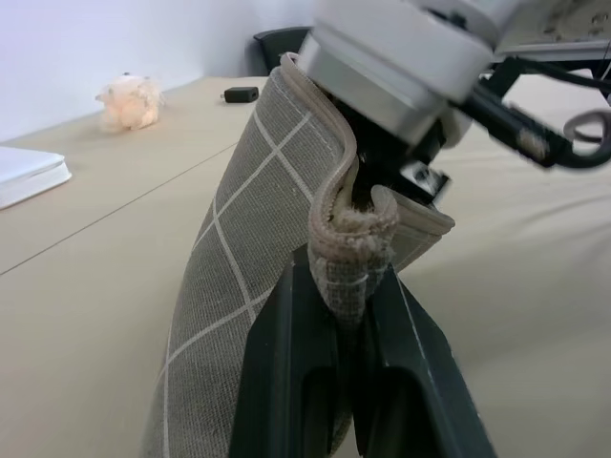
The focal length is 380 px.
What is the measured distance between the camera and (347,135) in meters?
0.10

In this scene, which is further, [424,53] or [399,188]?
[399,188]

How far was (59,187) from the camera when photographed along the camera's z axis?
0.37m

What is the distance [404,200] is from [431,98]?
1.08 inches

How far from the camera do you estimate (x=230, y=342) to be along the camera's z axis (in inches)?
3.92

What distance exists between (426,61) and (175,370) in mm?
106

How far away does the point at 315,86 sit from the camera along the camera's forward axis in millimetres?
112

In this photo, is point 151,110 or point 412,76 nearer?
point 412,76

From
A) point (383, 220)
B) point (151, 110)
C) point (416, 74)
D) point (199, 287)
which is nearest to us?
point (383, 220)

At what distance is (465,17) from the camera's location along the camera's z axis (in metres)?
0.09

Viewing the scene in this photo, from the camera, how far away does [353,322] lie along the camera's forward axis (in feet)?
0.21

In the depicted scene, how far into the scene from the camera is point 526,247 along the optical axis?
221 millimetres

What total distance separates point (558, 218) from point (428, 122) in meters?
0.20

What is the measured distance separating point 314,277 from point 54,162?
0.40 metres

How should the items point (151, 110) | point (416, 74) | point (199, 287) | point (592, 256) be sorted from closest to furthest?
1. point (416, 74)
2. point (199, 287)
3. point (592, 256)
4. point (151, 110)

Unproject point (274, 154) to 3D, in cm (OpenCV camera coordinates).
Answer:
(-0.9, -2.4, 12.0)

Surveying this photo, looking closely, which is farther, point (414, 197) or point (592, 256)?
point (592, 256)

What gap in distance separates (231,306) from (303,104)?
6.3 centimetres

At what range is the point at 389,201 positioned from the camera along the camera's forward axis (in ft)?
0.23

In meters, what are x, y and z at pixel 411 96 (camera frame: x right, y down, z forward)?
(0.026, -0.033, 0.091)

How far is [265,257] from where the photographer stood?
0.363ft

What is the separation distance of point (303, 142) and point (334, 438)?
78 millimetres

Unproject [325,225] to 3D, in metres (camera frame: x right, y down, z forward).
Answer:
(0.004, -0.001, 0.064)
